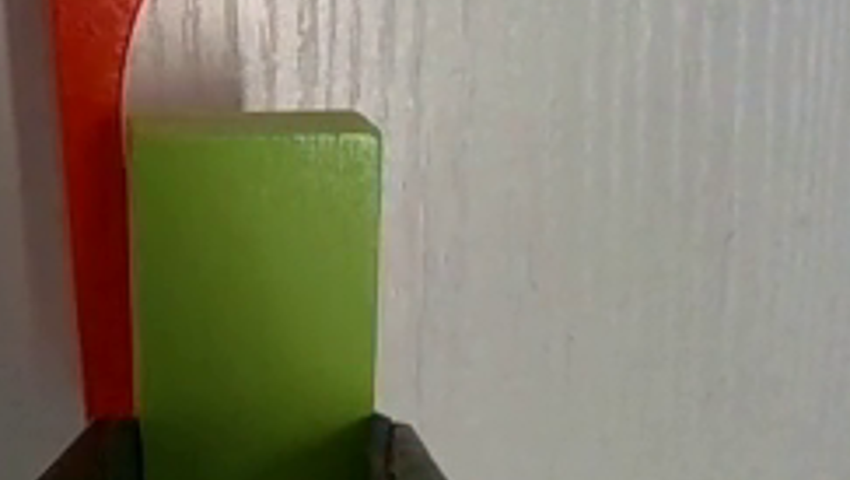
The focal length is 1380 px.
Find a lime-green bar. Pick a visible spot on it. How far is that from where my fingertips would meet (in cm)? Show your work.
Where the fingertips would meet: at (257, 454), depth ≈ 14.9 cm
Lime-green bar: at (250, 208), depth ≈ 13.5 cm
Ahead = object depth - fingertip depth = 13.5 - 14.9 = -1.4 cm
Right of the fingertips ≈ 0.0 cm
Down from the fingertips ≈ -2.6 cm
Straight-line distance = sqrt(ahead^2 + right^2 + down^2) = sqrt((-1.4)^2 + 0.0^2 + (-2.6)^2) = 3.0 cm
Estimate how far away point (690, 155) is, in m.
0.19
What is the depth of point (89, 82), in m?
0.15
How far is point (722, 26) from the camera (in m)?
0.19
